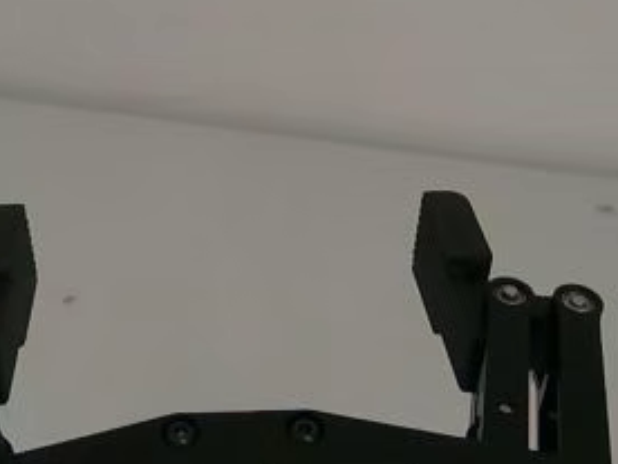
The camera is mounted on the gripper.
Give me the range from the camera to point 142,395. [millimetres] Answer in JSON. Answer: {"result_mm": 322}
Give me the range from the camera to point 366,52. [millimetres] Answer in JSON. Answer: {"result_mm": 452}
Give me the range from the camera to point 182,99. [millimetres] Answer in JSON. Answer: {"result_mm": 477}
Give me the range from the camera to point 399,285. [millimetres] Answer in JSON. Answer: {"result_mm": 387}
Give me the range from the camera to point 160,187. [millimetres] Answer in JSON. Answer: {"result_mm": 418}
Give me the range from the camera to point 30,10. [millimetres] Answer in JSON. Answer: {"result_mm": 452}
Would you say point 565,191 sits under 1000 mm away from the camera? Answer in JSON. Answer: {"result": true}
